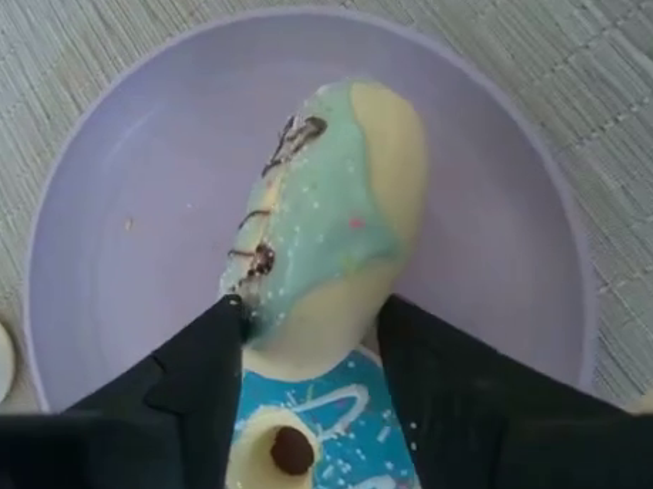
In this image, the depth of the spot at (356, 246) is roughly 93 mm.
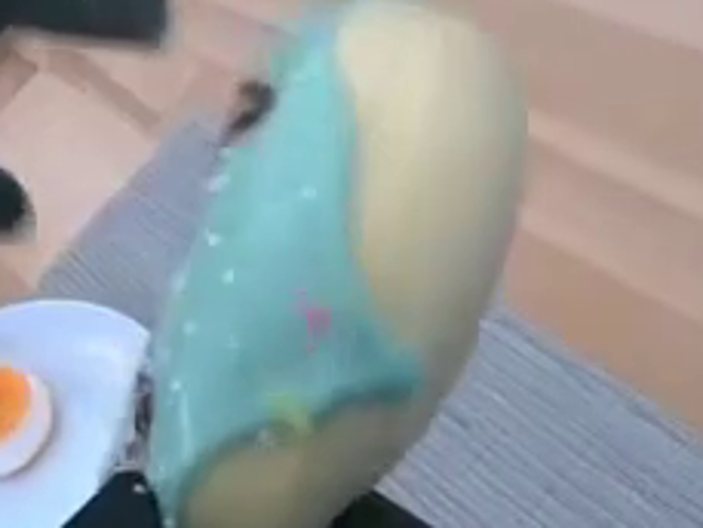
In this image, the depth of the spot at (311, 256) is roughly 93 mm.
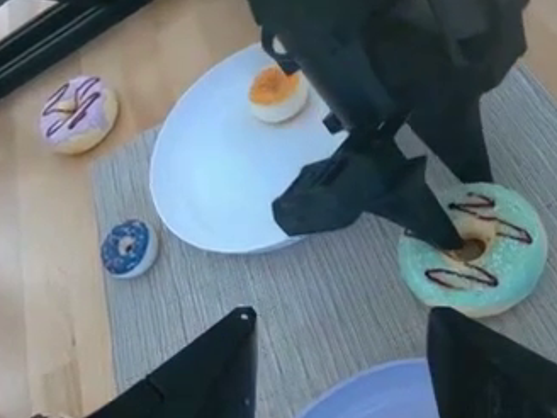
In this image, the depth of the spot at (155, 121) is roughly 532 mm.
